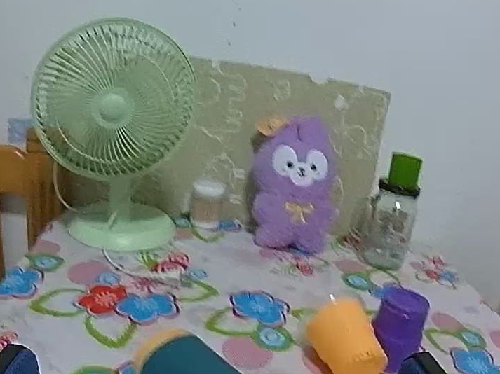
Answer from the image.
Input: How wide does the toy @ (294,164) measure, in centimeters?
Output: 12.5 centimeters.
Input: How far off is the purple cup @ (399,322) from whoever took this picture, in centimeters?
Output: 40.0 centimeters.
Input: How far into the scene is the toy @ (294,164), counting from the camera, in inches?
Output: 26.8 inches.
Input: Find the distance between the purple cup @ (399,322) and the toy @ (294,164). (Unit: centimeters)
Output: 34.7 centimeters.
